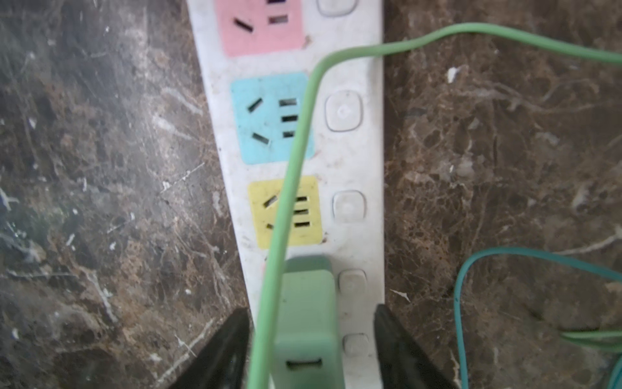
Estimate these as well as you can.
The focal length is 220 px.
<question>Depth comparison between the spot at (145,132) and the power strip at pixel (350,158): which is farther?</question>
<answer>the spot at (145,132)</answer>
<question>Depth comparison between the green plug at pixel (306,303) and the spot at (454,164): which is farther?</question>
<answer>the spot at (454,164)</answer>
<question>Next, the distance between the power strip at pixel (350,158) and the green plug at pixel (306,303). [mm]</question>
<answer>61 millimeters</answer>
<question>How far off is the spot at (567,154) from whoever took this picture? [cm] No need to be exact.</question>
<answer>13 centimeters</answer>
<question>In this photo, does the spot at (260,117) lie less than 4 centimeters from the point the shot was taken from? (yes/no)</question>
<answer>no</answer>
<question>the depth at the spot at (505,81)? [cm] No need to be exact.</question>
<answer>12 centimeters</answer>
